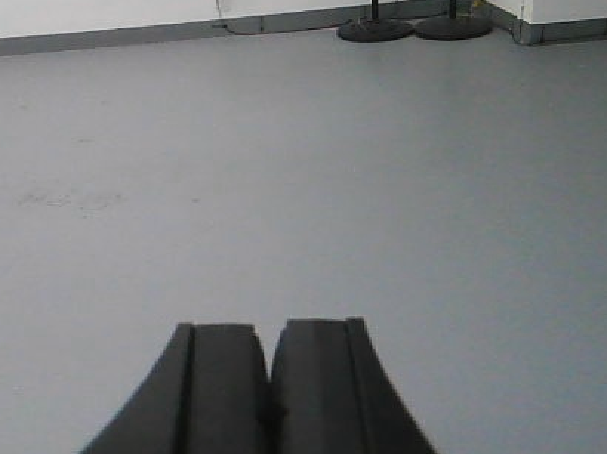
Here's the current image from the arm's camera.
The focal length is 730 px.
depth of point <302, 263>
Roughly is fine. Answer in a sentence. -> I'd say 183 centimeters.
Is point <436, 154> or is point <360, 64> the farther one from the camera? Tell me briefly. -> Farther: point <360, 64>
Find which of point <245, 342> and point <560, 299> lies farther from the camera. Answer in a sentence. -> I'd go with point <560, 299>.
From the camera, how far is point <34, 324>? Roughly is fine. Answer in a sentence. -> The depth is 166 centimeters.
What distance separates point <548, 420> from the camera? Roughly is fine. Answer in a sentence. -> That's 134 centimeters.
Please give distance of point <560, 299> from point <302, 263>. Roughly is fine. Answer in a sentence. -> It's about 59 centimeters.
Give the 3D distance separating point <245, 342> and point <548, 420>. Roughly is fine. Tell me briefly. -> Close to 129 centimeters.
